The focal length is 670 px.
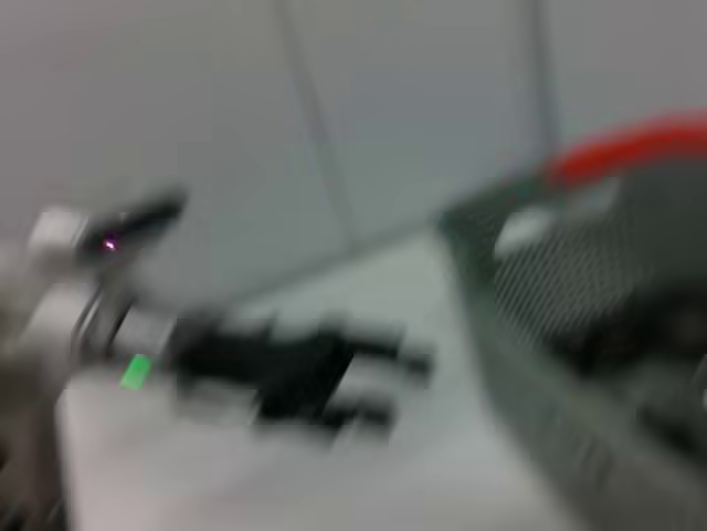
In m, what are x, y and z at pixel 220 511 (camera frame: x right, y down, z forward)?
(-0.115, 0.200, 0.554)

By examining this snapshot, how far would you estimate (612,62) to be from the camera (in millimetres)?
652

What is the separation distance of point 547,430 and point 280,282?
0.443 m

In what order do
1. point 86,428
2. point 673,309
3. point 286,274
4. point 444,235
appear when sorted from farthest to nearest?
point 286,274 → point 86,428 → point 673,309 → point 444,235

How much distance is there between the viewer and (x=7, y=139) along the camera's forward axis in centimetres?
63.5

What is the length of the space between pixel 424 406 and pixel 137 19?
0.447 metres

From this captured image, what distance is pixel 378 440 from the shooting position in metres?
0.586

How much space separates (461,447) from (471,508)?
0.062 meters

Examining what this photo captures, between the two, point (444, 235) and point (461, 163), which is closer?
point (444, 235)

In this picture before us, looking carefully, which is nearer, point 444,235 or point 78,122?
point 444,235

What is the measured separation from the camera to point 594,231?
0.558m

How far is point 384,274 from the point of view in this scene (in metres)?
0.837

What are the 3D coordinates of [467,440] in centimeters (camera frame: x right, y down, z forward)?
(9.0, 14.5, 56.5)

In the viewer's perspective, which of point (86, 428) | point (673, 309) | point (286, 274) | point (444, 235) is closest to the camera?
point (444, 235)

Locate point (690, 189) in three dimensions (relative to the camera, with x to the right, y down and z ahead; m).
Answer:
(0.262, -0.062, 0.536)

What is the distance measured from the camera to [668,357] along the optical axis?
559 millimetres

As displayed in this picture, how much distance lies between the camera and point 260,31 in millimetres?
677

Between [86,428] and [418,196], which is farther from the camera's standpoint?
[418,196]

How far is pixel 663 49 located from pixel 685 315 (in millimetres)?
232

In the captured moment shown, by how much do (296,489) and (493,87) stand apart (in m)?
0.516

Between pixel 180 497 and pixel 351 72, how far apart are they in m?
0.461

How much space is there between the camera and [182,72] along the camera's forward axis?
2.184 feet

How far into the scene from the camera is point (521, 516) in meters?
0.489
